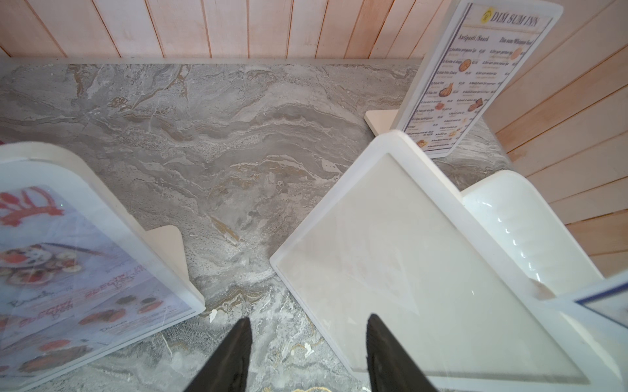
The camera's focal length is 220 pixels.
the Special Menu holder @ <96, 286> along-axis distance ahead of gripper: 3.5 centimetres
the Special Menu holder @ <96, 286> L/R of the jaws: Left
